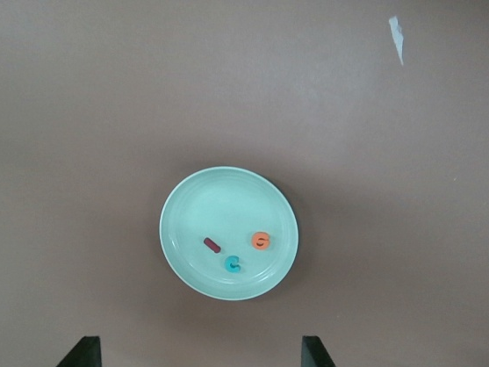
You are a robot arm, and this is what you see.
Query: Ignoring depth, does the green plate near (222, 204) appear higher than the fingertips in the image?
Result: Yes.
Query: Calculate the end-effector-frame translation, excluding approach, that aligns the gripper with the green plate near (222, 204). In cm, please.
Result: In its own frame, the gripper should go toward the green plate near (222, 204) by 0.8 cm right and 4.8 cm up.
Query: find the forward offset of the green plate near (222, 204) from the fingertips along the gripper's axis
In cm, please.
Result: Along the tool axis, the green plate near (222, 204) sits beyond the tool tip by 33.0 cm.
